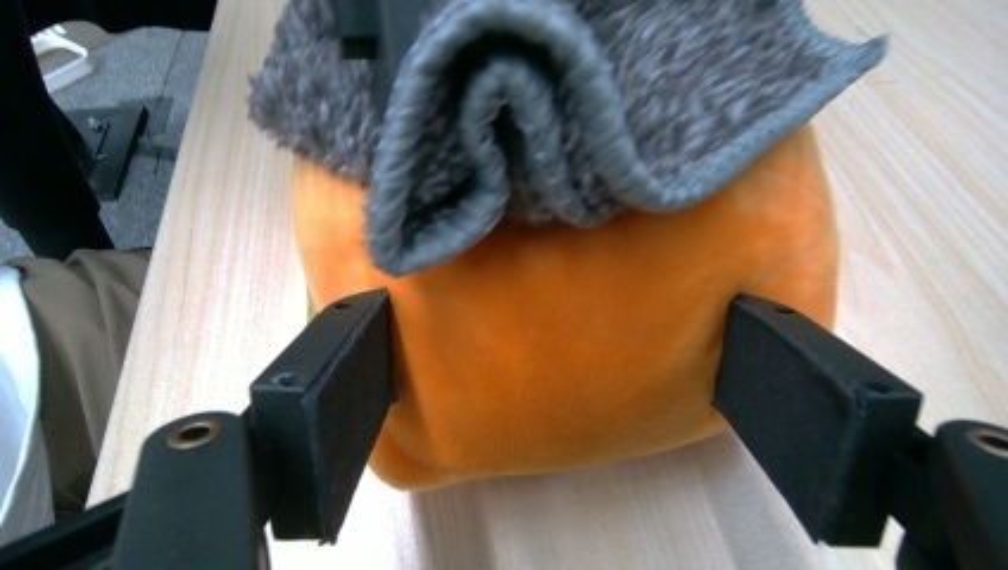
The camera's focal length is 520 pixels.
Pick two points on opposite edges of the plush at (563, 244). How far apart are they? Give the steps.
Physical span ~ 9.5 cm
Endpoints: (298, 244), (835, 244)
Span in pixels = 835 - 298 = 537 px
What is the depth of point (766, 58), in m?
0.087
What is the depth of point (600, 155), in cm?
6.8
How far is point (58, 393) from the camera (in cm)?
23.0
